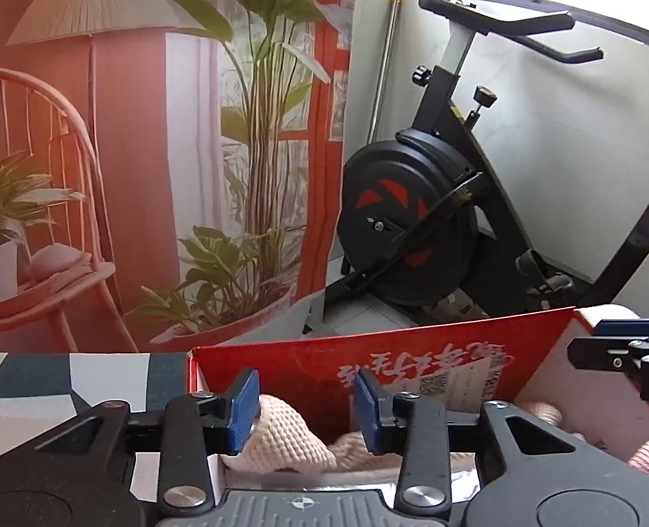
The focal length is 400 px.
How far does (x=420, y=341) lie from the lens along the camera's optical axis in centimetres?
24.1

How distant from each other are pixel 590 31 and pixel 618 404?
2.929ft

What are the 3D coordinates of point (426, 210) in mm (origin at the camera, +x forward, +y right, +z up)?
(891, 230, 120)

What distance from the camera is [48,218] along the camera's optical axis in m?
0.436

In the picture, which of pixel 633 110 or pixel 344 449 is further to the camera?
pixel 633 110

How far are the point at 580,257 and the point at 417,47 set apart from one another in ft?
2.316

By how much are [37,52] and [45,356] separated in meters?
0.343

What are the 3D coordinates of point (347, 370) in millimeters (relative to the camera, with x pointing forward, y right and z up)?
(237, 14, -64)

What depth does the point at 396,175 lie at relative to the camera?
0.927 meters

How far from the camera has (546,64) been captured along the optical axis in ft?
2.617

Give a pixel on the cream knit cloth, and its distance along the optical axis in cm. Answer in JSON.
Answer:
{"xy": [290, 449], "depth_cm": 18.5}

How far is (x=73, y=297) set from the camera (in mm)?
508

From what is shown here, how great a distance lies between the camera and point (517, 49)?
840 mm

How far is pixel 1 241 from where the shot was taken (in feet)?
1.292

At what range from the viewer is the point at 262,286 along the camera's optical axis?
76.8 cm

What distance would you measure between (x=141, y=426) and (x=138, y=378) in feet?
0.939

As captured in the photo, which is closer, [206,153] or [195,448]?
[195,448]

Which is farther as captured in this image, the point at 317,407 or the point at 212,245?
the point at 212,245
